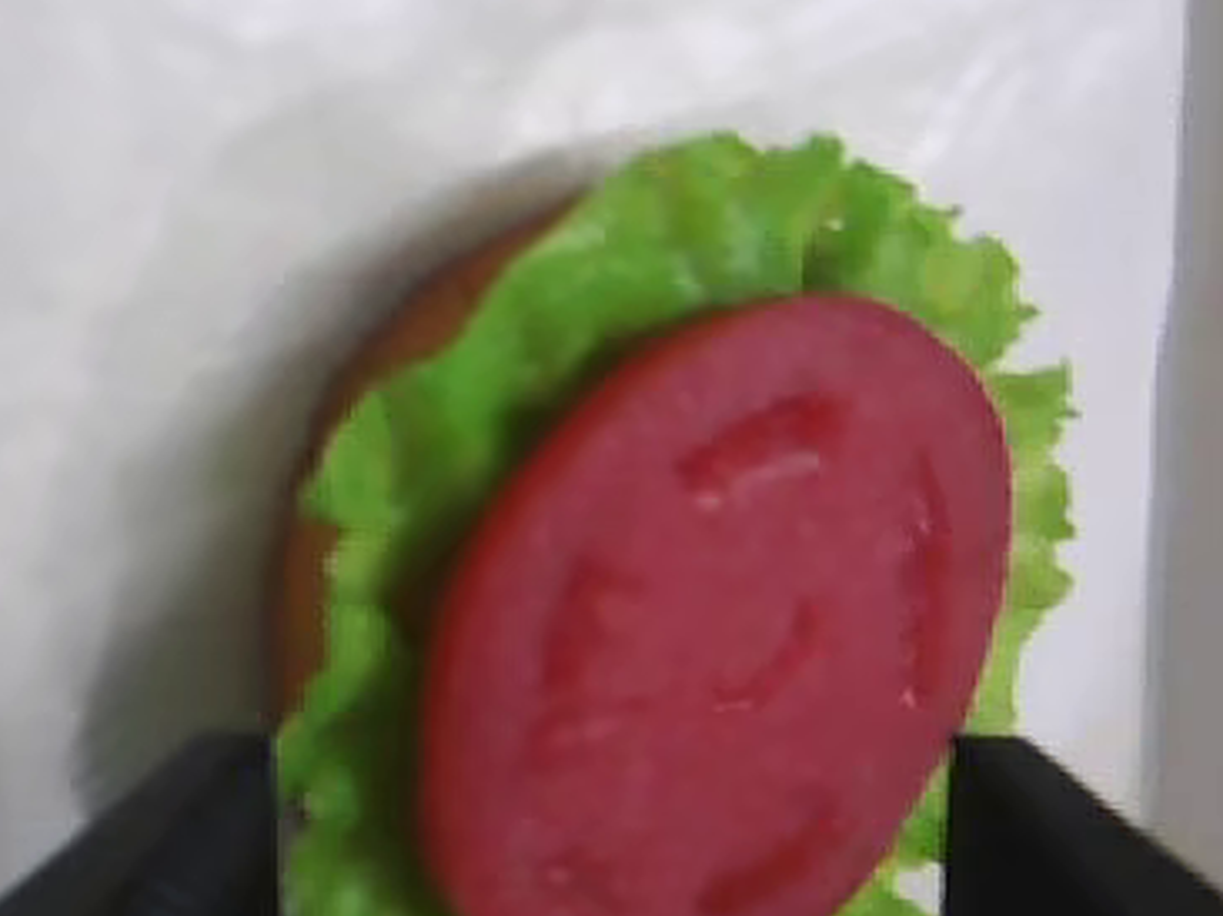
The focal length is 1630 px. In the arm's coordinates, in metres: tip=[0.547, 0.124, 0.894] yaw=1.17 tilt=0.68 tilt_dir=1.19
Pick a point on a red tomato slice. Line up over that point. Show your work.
Red tomato slice: pixel (706, 633)
Going straight down, the gripper lands at: (311, 641)
Gap right in the image ≈ 0.042 m
Gap up in the image ≈ -0.008 m
Image right, in the arm's axes = (cos(yaw), sin(yaw)) = (cos(1.17), sin(1.17)) = (0.390, 0.921)
Image up, in the arm's axes = (-sin(yaw), cos(yaw)) = (-0.921, 0.390)
Move = gap right × image right + gap up × image up = 0.042 × (0.390, 0.921) + (-0.008) × (-0.921, 0.390) = (0.024, 0.036) m
Goal = tip + move = (0.547, 0.124) + (0.024, 0.036) = (0.571, 0.160) m
Length of the move = √(0.024² + 0.036²) = 0.043 m
Lined up already (within 0.02 m)? 0.043 ≥ 0.02, so no
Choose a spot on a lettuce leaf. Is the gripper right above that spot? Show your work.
Lettuce leaf: pixel (422, 857)
Going straight down, the gripper lands at: (311, 641)
Gap right in the image ≈ 0.010 m
Gap up in the image ≈ -0.027 m
Image right, in the arm's axes = (cos(yaw), sin(yaw)) = (cos(1.17), sin(1.17)) = (0.390, 0.921)
Image up, in the arm's axes = (-sin(yaw), cos(yaw)) = (-0.921, 0.390)
Move = gap right × image right + gap up × image up = 0.010 × (0.390, 0.921) + (-0.027) × (-0.921, 0.390) = (0.029, -0.001) m
Goal = tip + move = (0.547, 0.124) + (0.029, -0.001) = (0.576, 0.123) m
Length of the move = √(0.029² + (-0.001)²) = 0.029 m
Lined up (within 0.02 m)? 0.029 ≥ 0.02, so no
